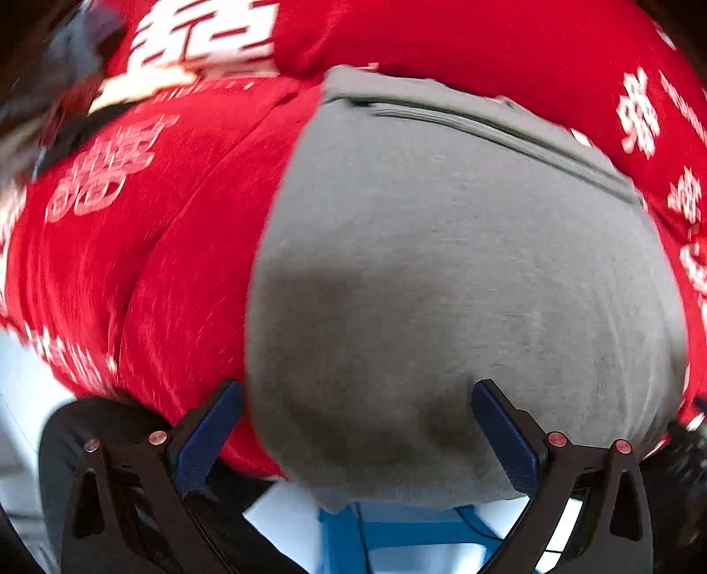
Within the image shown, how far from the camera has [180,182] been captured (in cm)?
19.2

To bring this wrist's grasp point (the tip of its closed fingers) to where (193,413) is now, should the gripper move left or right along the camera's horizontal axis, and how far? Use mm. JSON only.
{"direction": "left", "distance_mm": 57}

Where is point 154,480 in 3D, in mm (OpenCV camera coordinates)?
(-51, 45, 44)

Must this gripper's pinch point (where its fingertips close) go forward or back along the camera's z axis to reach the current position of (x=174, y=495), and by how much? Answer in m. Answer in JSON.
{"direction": "back", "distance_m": 0.089}

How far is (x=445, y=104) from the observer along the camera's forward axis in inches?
7.53

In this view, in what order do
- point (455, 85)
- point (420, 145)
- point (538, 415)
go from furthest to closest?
point (455, 85) > point (420, 145) > point (538, 415)

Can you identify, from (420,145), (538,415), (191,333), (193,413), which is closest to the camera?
(193,413)

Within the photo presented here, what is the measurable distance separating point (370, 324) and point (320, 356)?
0.028 metres

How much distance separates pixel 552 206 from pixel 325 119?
0.191 m

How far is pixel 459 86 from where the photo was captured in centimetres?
33.0

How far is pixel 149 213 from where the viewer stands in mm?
173

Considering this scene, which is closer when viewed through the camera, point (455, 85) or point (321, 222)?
point (321, 222)

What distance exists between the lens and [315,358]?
0.127 meters

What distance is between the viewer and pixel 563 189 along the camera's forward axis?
0.169 meters

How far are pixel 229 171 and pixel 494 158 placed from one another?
0.693ft

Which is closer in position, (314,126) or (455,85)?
(314,126)

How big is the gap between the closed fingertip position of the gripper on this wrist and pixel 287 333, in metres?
0.038

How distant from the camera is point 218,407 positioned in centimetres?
8.8

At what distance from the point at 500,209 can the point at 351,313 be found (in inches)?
4.81

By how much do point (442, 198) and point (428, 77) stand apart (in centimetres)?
35.6

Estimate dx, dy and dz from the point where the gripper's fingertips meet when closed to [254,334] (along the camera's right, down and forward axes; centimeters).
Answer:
(-5.1, -1.8, 0.1)

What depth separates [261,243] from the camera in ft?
0.482

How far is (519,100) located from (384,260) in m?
0.457

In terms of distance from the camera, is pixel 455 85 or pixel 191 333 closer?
pixel 191 333

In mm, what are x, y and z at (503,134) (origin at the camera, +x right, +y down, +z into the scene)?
(135, -152, 188)

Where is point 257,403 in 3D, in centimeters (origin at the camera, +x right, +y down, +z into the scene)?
(-4.9, 5.1, 12.5)

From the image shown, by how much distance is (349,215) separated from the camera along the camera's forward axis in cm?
15.1
